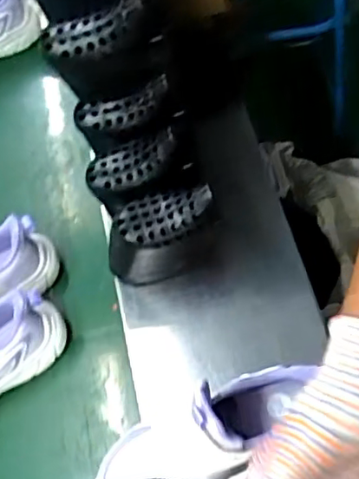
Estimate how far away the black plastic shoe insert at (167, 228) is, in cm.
69.0
